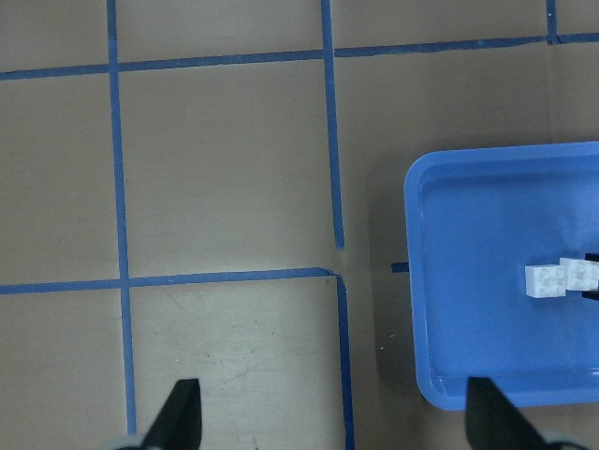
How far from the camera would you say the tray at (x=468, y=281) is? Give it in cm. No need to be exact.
~47 cm.
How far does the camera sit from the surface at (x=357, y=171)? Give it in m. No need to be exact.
~0.48 m.
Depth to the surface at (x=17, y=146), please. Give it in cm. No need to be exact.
~49 cm.
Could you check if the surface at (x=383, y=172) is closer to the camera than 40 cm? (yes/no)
No.
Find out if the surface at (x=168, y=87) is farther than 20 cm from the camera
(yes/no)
Yes.
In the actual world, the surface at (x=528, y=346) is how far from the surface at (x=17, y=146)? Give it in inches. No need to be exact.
~24 in.
